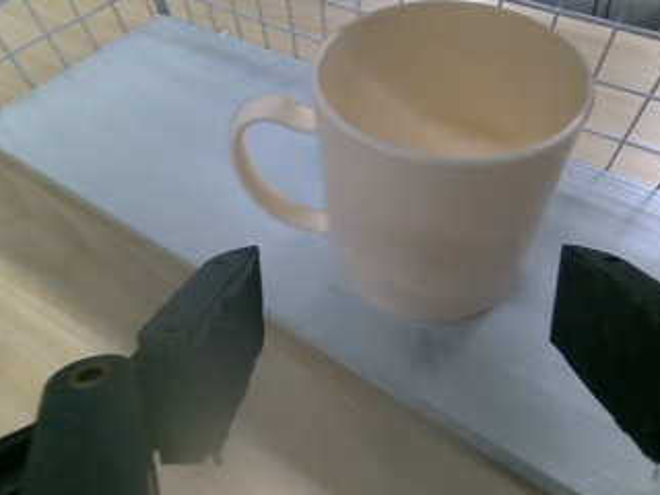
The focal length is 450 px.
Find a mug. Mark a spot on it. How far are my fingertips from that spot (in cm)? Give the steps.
Where the fingertips would meet: pixel (403, 273), depth: about 11.2 cm
Mug: pixel (452, 87), depth: about 17.2 cm
Forward = object depth - fingertip depth = 17.2 - 11.2 = 6.0 cm
Right of the fingertips: about 2.3 cm
Down from the fingertips: about -6.8 cm
Distance = sqrt(forward^2 + right^2 + down^2) = sqrt(6.0^2 + 2.3^2 + (-6.8)^2) = 9.4 cm
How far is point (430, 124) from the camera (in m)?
0.181
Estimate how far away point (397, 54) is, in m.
0.164
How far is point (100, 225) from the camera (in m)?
0.239
